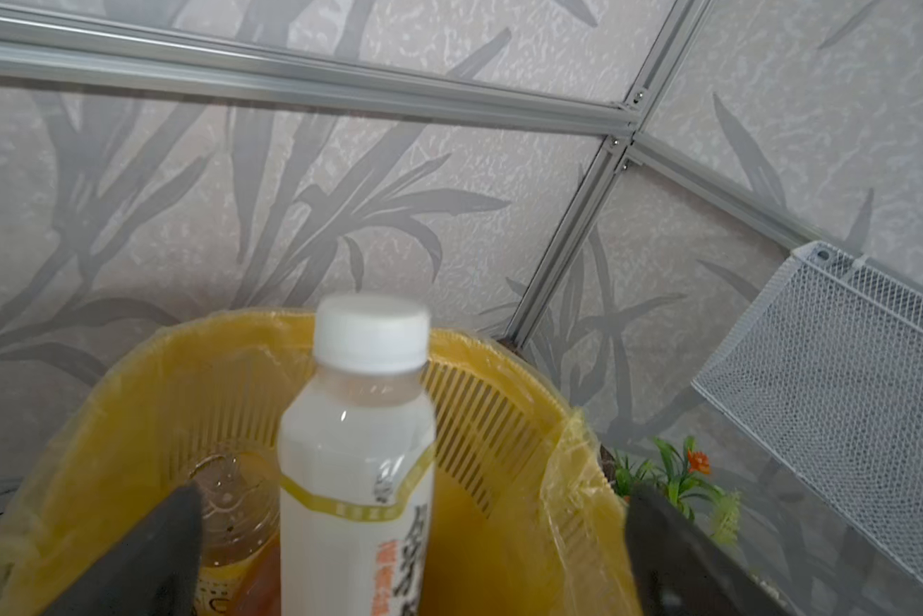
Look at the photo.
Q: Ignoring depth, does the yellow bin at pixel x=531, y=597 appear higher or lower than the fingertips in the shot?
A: lower
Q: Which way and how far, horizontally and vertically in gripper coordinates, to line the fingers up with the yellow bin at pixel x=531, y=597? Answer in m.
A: 0.068 m right / 0.199 m down
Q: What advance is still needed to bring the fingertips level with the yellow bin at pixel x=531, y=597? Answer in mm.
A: 93 mm
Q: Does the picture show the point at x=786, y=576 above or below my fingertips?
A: below
